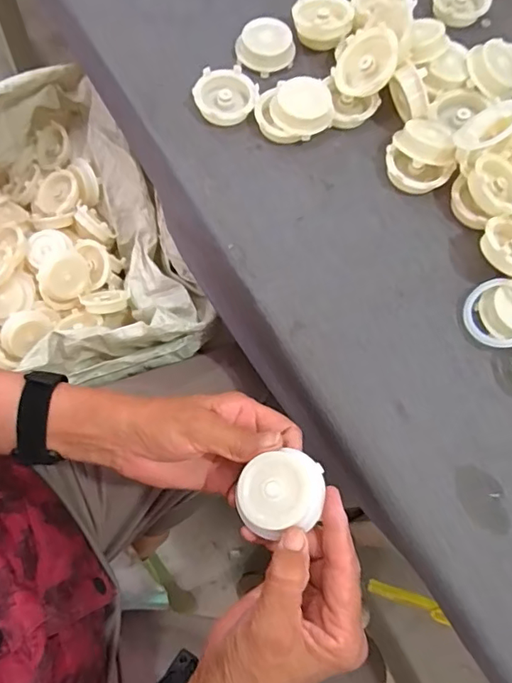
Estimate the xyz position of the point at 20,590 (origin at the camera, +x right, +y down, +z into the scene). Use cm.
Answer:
(-14.2, 14.9, 27.4)

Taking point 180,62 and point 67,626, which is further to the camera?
point 180,62

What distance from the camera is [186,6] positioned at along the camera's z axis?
541 millimetres

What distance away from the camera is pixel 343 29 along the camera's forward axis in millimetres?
519

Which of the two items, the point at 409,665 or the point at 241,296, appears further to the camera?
the point at 409,665

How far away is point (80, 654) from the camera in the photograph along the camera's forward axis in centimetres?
34.7

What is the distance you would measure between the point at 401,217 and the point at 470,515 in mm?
260

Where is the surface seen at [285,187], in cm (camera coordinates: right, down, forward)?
(2.2, -13.8, 47.9)

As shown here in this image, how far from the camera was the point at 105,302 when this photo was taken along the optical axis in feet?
1.860

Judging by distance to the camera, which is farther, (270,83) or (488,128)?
(270,83)

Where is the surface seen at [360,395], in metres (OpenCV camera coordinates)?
(0.080, 0.047, 0.412)

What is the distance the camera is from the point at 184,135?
0.485 m

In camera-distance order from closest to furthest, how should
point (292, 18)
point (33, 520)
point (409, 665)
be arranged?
point (33, 520)
point (292, 18)
point (409, 665)

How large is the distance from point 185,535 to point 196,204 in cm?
77.1

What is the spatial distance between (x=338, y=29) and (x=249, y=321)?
0.301 metres

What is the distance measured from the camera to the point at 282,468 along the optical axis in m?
0.316

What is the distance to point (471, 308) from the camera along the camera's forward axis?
1.480 feet

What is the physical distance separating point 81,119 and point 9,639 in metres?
0.626

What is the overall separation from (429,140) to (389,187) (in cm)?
4.9

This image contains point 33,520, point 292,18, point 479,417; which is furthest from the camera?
point 292,18

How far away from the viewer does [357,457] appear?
1.315ft

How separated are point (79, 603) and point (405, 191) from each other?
44.9 cm

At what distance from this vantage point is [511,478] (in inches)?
15.86
